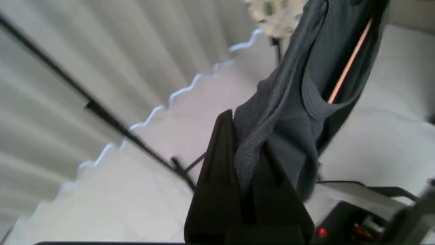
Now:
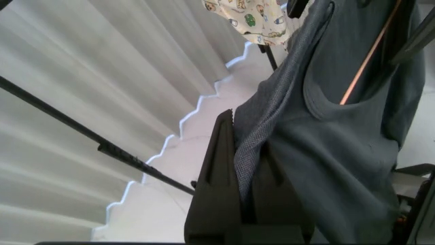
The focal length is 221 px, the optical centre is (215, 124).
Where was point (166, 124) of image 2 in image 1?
[157, 95]
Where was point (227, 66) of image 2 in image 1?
[230, 49]
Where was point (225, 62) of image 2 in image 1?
[230, 45]
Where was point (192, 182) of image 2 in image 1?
[173, 158]
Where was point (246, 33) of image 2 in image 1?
[261, 21]
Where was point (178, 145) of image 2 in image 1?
[164, 119]
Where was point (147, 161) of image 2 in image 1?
[130, 128]
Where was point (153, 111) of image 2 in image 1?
[147, 79]
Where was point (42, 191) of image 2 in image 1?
[14, 136]
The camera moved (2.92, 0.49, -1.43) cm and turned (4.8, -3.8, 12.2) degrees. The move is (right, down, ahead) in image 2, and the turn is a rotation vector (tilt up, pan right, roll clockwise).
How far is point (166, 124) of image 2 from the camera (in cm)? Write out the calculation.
Match in image 1: (157, 95)
Lens distortion: small
With the camera's turn undone = (157, 95) rotated by (-4.8, 3.8, -12.2) degrees = (170, 125)
Shift in x = 170 - 166 = 4 px, too small to triangulate
Depth by eye ≈ 152.4 cm
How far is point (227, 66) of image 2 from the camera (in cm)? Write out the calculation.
Match in image 1: (230, 49)
Lens distortion: small
With the camera's turn undone = (230, 49) rotated by (-4.8, 3.8, -12.2) degrees = (230, 66)
Shift in x = 230 - 227 = 3 px, too small to triangulate
Depth by eye ≈ 168.4 cm
